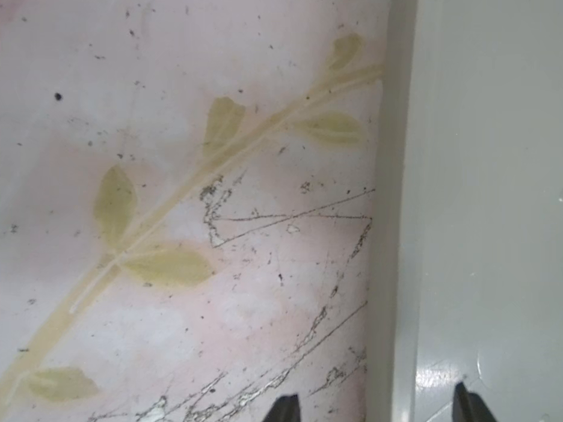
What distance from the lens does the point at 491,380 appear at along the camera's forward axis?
19.3cm

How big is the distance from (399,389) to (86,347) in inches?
4.29

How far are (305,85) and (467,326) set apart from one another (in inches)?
5.17

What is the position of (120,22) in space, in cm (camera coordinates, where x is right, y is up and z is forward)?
(-5.2, 6.0, 15.1)

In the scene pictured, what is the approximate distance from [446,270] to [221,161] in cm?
11.0

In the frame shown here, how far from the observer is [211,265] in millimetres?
165

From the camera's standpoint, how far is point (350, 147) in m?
0.169

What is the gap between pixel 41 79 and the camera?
0.492ft

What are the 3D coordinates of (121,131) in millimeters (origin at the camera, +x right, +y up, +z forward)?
(-52, 26, 155)

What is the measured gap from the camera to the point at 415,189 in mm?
109

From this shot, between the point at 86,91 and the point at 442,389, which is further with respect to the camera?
the point at 442,389

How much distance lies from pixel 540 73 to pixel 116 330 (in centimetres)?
21.3

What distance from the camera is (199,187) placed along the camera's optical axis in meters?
0.161

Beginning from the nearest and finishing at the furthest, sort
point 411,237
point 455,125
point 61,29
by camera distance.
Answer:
1. point 411,237
2. point 61,29
3. point 455,125

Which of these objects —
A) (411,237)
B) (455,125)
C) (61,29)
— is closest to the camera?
(411,237)

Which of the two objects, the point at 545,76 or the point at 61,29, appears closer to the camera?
the point at 61,29

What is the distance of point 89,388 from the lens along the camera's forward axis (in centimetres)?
16.3

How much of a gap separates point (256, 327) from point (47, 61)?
112 millimetres

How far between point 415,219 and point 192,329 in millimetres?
97

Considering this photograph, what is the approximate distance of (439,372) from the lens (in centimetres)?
18.6

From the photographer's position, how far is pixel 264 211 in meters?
0.166

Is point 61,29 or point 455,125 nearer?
point 61,29

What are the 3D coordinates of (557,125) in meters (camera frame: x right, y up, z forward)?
(0.144, 0.042, 0.184)
